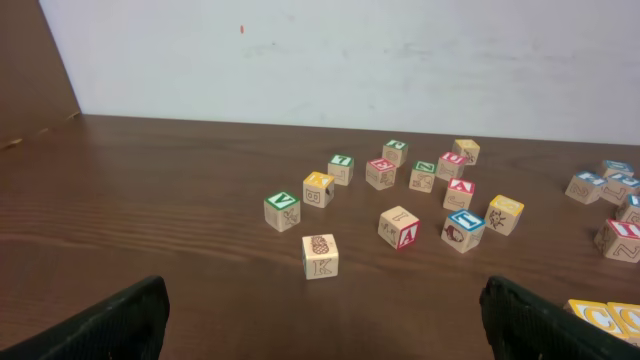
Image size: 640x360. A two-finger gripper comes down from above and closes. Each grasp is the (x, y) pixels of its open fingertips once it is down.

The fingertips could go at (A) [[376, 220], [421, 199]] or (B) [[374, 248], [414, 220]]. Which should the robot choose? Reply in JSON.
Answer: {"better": "B", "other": "slips"}

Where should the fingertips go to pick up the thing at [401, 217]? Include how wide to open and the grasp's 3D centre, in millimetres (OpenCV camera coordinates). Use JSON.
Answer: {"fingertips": [[367, 224], [426, 246]], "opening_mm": 67, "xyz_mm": [81, 60, 353]}

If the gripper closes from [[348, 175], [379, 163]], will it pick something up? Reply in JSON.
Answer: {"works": false, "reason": "misses"}

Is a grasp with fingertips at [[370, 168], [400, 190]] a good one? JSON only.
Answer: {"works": true}

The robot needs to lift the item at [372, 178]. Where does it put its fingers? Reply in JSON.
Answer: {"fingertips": [[358, 176], [401, 182]]}

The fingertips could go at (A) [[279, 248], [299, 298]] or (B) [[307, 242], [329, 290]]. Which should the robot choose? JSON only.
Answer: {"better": "B", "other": "slips"}

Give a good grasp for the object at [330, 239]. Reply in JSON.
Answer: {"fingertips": [[292, 266], [345, 260]]}

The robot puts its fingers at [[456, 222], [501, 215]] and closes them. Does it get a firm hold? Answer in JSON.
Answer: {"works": false, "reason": "finger_hits_object"}

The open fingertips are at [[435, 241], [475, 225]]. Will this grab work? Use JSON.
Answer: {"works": true}

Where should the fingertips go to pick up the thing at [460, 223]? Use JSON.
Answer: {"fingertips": [[440, 221], [484, 254]]}

